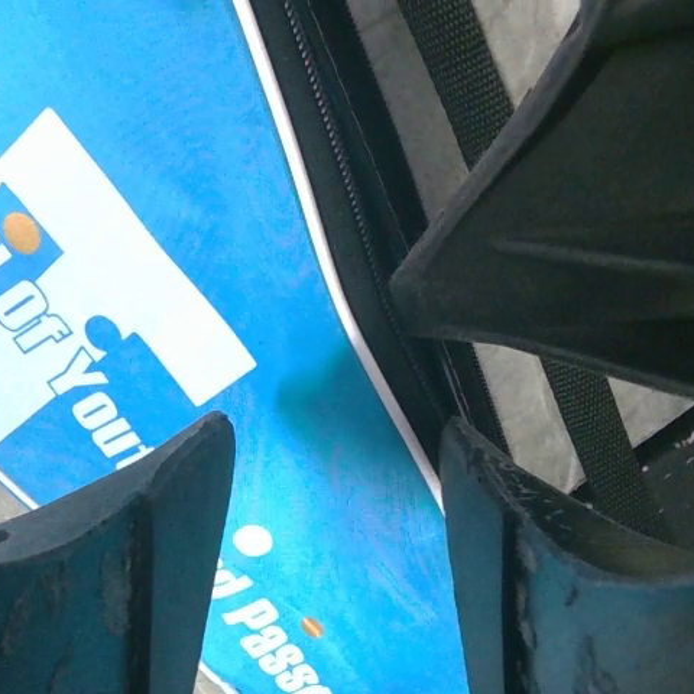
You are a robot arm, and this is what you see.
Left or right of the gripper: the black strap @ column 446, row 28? From what I can see, right.
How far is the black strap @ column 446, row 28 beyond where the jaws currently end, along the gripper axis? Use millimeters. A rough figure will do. Close to 103 millimetres.
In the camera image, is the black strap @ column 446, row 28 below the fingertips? No.
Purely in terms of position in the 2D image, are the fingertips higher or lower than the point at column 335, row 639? The fingertips are higher in the 2D image.
